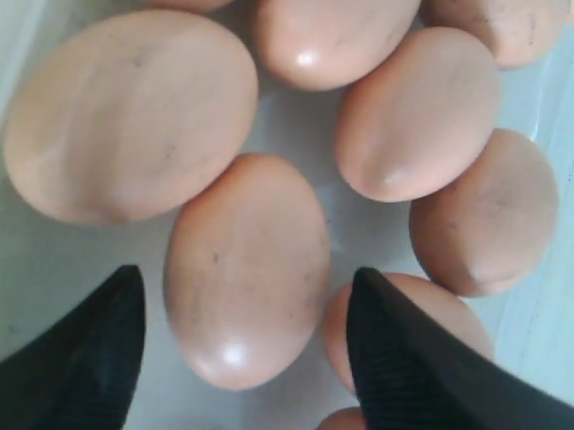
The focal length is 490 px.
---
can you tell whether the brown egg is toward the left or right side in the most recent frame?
left

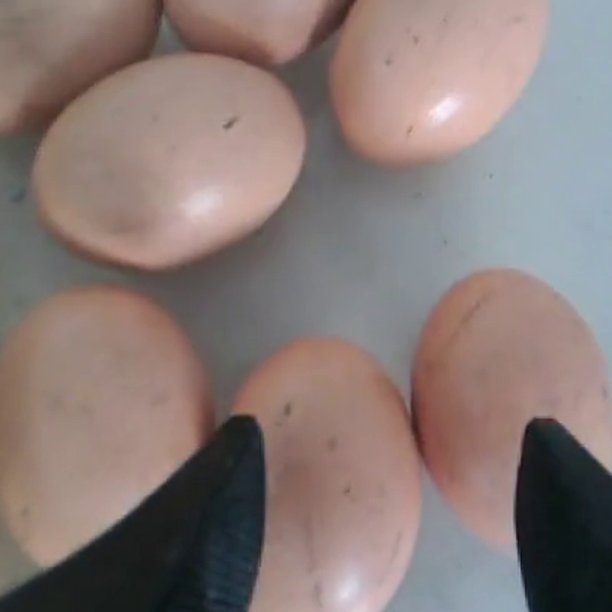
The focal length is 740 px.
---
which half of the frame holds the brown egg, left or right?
left

